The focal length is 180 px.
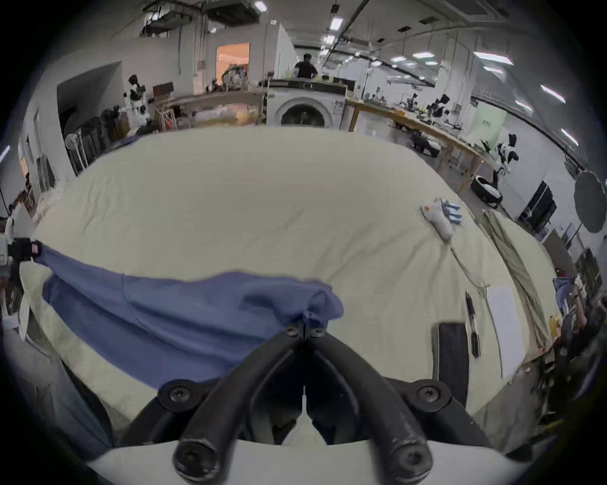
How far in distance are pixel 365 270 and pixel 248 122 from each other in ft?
5.610

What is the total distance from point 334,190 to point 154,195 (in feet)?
1.547

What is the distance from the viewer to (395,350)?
0.654 ft

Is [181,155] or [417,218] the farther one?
[181,155]

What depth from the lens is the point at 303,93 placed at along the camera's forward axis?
40.46 inches

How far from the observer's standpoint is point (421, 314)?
23.5cm

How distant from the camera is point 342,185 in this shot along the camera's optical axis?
44.6cm

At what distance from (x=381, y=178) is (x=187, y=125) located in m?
4.620

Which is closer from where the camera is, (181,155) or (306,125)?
(181,155)

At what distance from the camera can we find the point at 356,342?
0.207 metres

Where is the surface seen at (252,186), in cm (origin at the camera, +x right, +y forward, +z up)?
(-12.1, 40.4, 13.4)

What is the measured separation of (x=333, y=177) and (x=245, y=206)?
254 mm

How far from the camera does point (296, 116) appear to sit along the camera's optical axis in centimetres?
120.0

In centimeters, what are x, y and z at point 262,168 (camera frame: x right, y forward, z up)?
(-11.4, 46.7, 20.8)

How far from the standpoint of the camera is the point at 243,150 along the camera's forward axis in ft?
1.811

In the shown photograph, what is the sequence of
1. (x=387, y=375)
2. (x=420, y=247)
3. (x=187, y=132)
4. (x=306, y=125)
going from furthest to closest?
(x=306, y=125)
(x=187, y=132)
(x=420, y=247)
(x=387, y=375)

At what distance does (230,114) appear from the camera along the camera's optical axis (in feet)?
4.994

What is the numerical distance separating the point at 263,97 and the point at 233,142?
3.467 feet

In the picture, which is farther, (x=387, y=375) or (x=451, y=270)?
(x=451, y=270)

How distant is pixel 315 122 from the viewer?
123.2 centimetres

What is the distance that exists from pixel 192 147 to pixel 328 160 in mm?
542

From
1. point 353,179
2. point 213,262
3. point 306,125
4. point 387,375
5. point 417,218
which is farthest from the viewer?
point 306,125

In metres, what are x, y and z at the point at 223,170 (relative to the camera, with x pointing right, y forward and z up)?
(-0.226, 0.449, 0.205)
